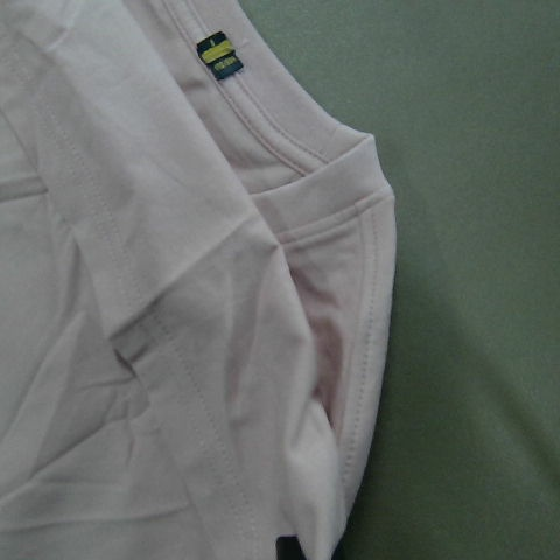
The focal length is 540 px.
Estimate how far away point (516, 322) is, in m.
0.182
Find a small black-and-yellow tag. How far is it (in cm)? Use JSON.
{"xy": [216, 49], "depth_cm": 20.0}
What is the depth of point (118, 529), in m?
0.183
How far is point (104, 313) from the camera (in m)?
0.189
